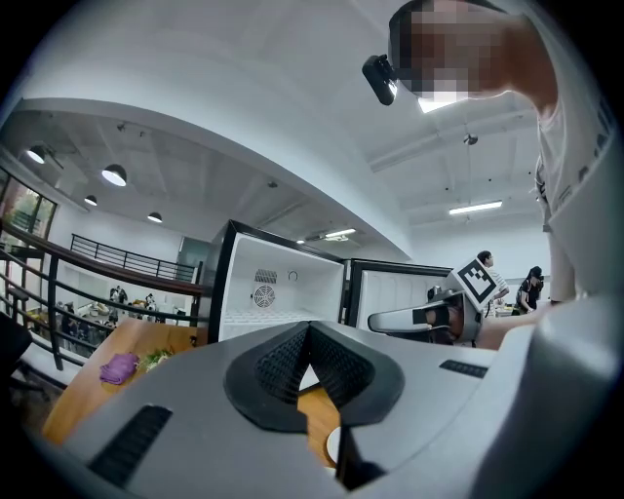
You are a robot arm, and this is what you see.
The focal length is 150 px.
**Question:** In this picture, how far from the camera is pixel column 416, row 221?
**Answer:** 3.94 m

**Question:** How far do you reckon pixel column 230, row 200 is from pixel column 433, row 181?
**Answer:** 4.83 m

**Question:** Compare the depth of pixel column 433, row 181 and pixel column 302, row 156. Which is farther?
**Answer:** pixel column 433, row 181

**Question:** how far is it pixel column 243, row 280 to pixel column 412, row 189
**Answer:** 3.90 m

**Question:** Pixel column 412, row 189 — depth?
**Answer:** 2.89 m

**Question:** is pixel column 269, row 123 closer than 1.9 m to the camera
(yes/no)
**Answer:** yes

**Question:** How far does pixel column 230, row 200 lie from the point of view of this shot?
**Answer:** 3.42 m

**Question:** Find the distance between pixel column 269, row 123 and pixel column 302, row 156.
**Answer:** 0.52 m

